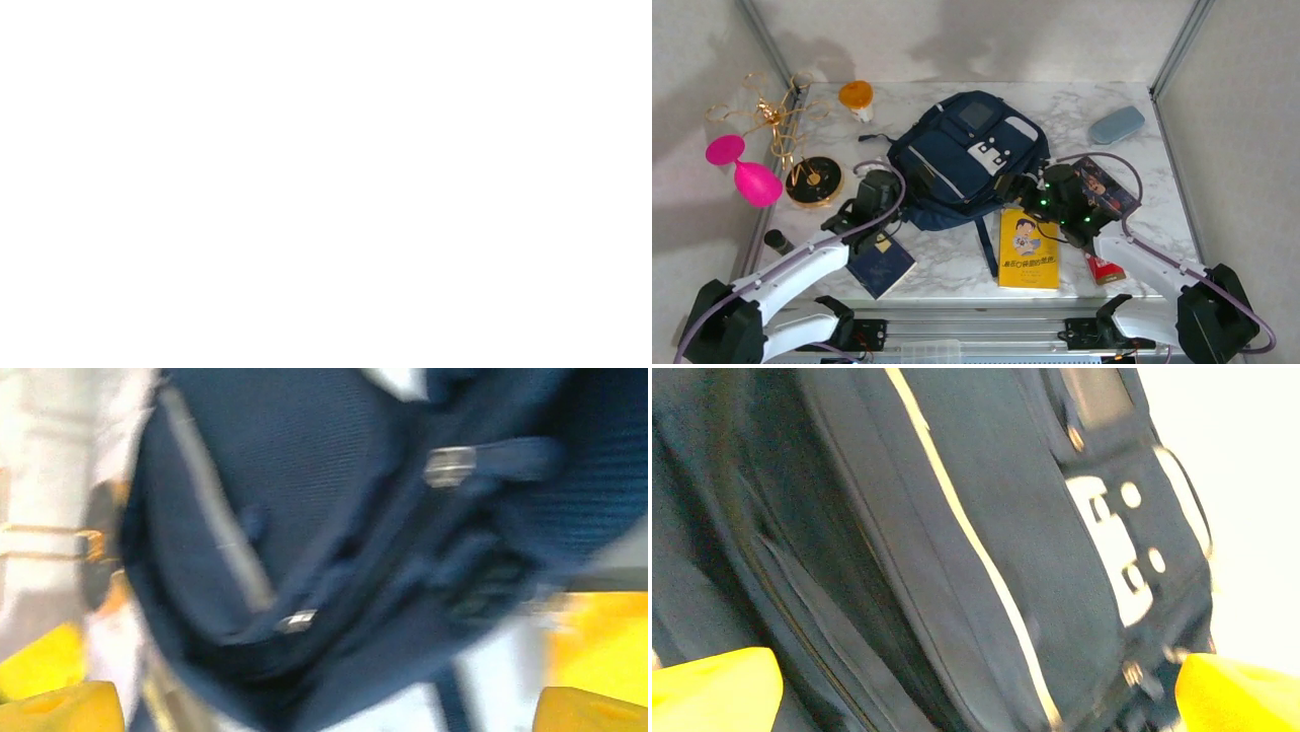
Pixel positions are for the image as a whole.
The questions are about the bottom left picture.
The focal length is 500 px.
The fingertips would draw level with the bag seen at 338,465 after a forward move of 4.8 in.
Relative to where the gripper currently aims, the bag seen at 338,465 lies 0.1 in right and 0.3 in up.
